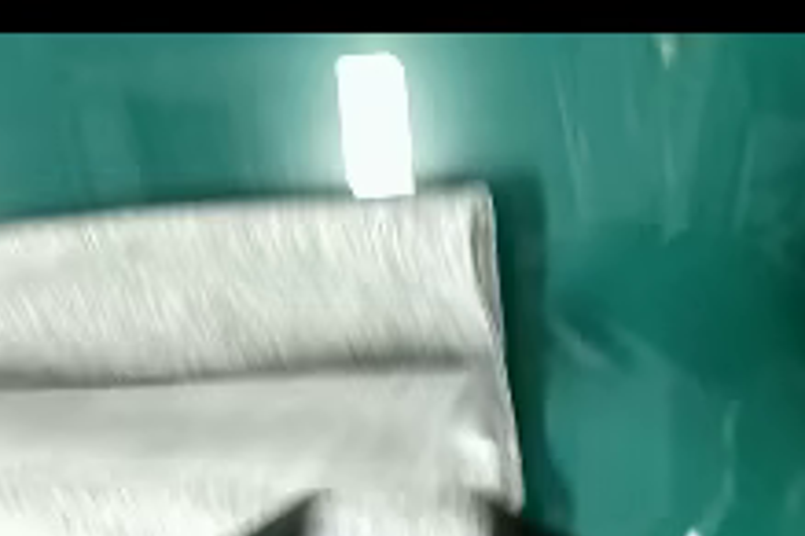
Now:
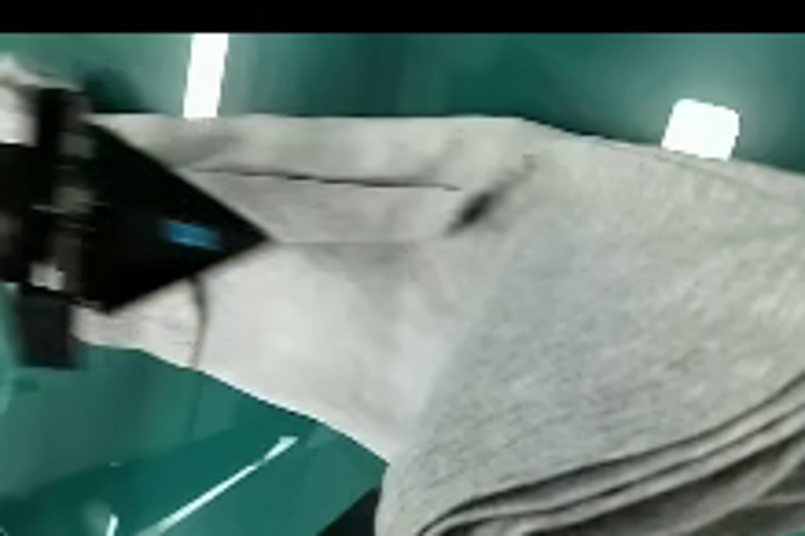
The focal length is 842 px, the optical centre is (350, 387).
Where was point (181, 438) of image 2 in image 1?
out of view
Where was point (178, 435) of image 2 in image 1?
out of view
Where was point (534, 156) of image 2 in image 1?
out of view
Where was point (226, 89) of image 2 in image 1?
out of view
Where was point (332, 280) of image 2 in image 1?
out of view
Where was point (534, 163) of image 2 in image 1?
out of view
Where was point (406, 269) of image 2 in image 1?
out of view
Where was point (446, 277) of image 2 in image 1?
out of view
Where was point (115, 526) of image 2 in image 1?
out of view
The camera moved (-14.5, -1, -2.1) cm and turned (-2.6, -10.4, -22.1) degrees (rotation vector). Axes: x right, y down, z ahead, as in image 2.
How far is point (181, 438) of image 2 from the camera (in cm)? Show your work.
Match in image 1: out of view, so can't triangulate
Depth ≈ 56.0 cm
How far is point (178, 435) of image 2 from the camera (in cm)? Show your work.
Match in image 1: out of view, so can't triangulate
Depth ≈ 56.2 cm
